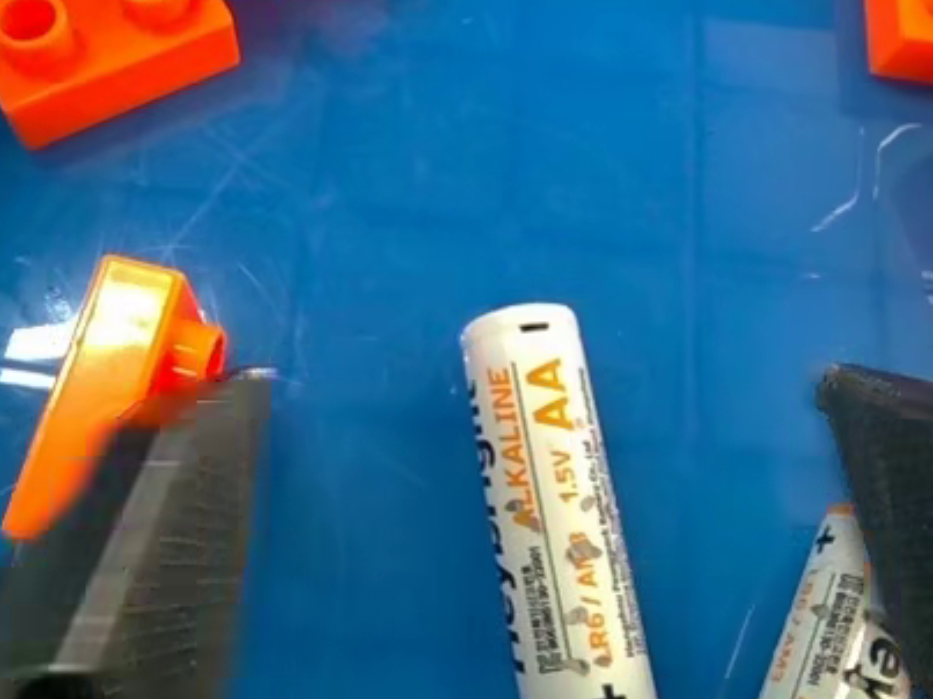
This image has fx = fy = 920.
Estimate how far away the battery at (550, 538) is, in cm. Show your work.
True size ≈ 1.4 cm
Opposite edges: (495, 549), (618, 525)
Size in pixels = √((618 - 495)² + (549 - 525)²) = 125 px
Depth = focal length · true size / size in pixels = 920 · 1.4 / 125 = 10.3 cm
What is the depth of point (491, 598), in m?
0.11
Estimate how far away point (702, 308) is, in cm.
12.6
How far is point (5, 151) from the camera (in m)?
0.12
